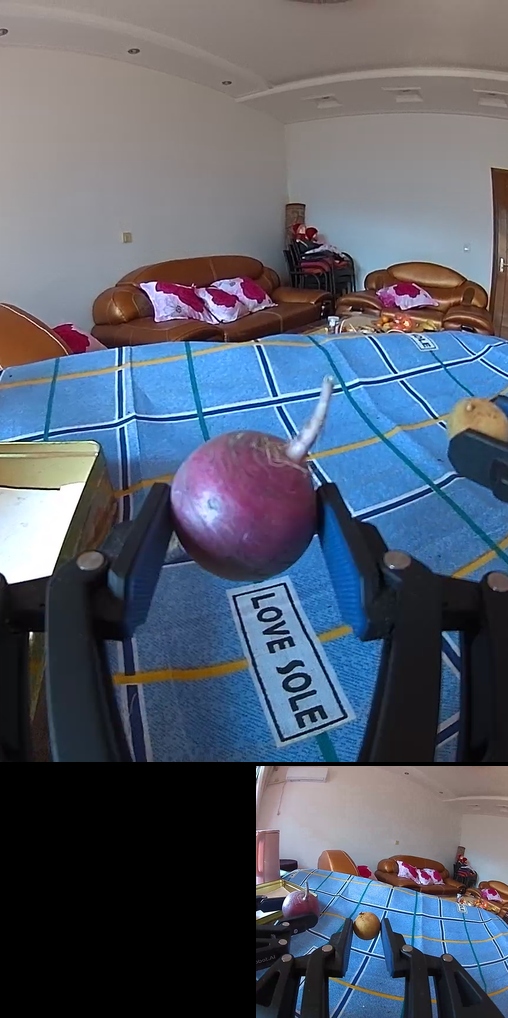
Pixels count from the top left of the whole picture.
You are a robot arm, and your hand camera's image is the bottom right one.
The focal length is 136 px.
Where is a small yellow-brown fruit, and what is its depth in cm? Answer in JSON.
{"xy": [367, 926], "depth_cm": 11.0}
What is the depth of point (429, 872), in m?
2.651
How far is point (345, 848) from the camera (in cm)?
251.6
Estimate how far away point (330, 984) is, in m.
0.149
